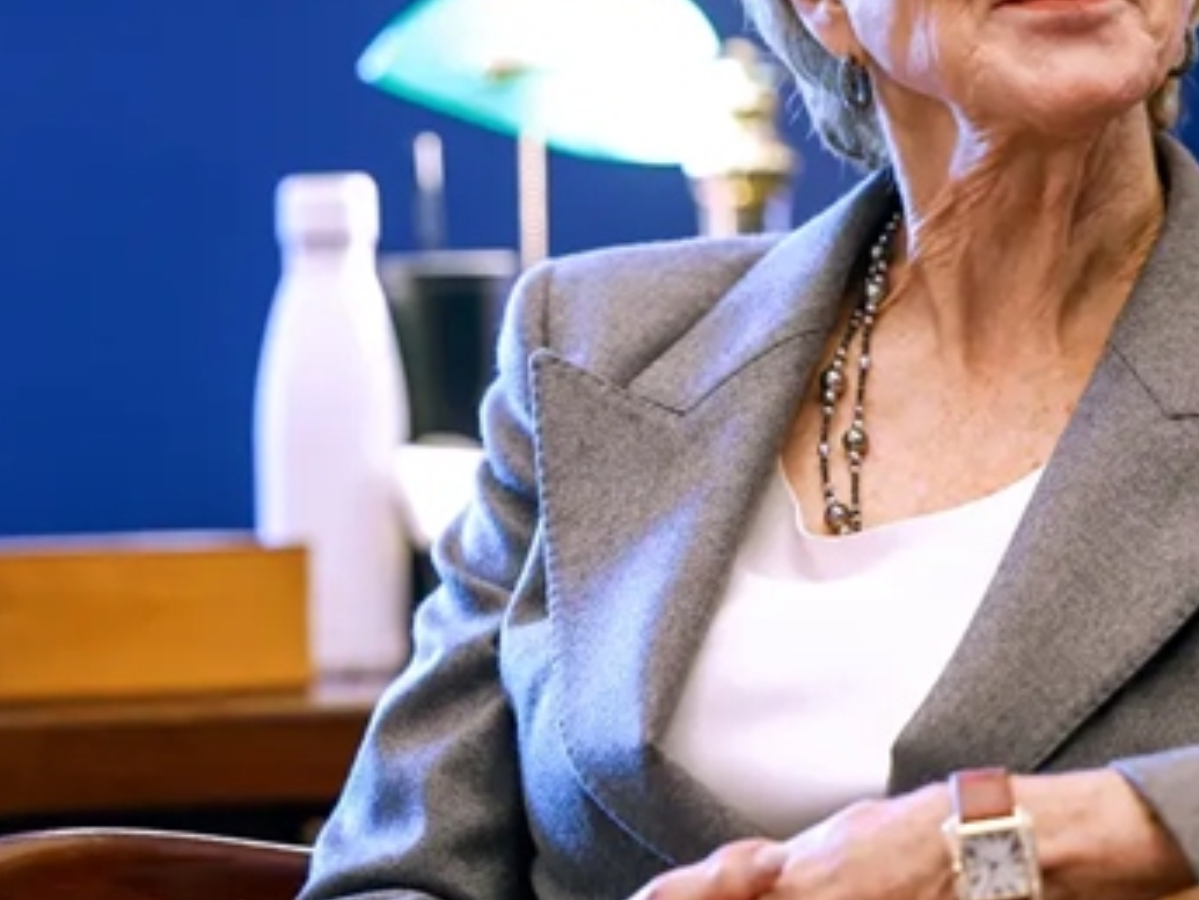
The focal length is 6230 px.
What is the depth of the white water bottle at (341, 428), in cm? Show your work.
Edges: (332, 173), (329, 679)
Actual size ≈ 35.7 cm
Size in the image = √((332 - 329)² + (679 - 173)²) = 506 px
Distance = focal length · actual size / size in the image = 6230 · 35.7 / 506 = 439.5 cm
